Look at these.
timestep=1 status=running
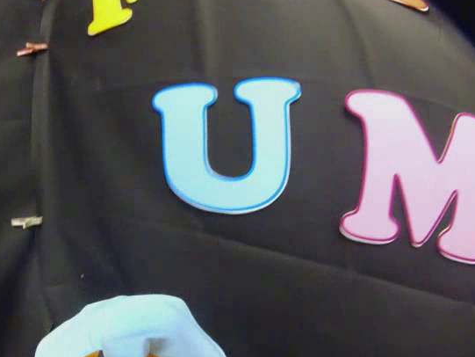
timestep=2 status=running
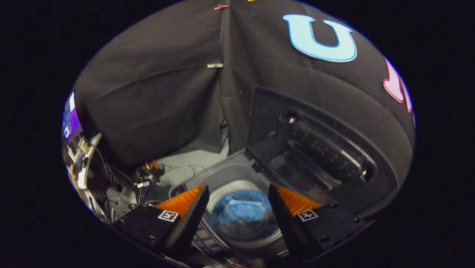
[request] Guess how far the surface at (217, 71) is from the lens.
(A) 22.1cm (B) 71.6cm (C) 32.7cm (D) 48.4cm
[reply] (B)
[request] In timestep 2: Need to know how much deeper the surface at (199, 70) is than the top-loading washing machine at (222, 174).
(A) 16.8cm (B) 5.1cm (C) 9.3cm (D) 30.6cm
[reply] (D)
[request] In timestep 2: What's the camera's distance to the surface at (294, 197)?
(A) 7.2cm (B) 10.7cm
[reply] (B)
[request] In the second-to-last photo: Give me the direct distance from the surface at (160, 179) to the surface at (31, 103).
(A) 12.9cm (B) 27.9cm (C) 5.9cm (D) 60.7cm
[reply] (D)
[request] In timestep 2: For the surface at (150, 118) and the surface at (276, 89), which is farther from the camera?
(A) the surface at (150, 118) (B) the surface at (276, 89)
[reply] (A)
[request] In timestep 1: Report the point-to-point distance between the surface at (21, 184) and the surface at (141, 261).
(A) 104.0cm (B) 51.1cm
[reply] (B)
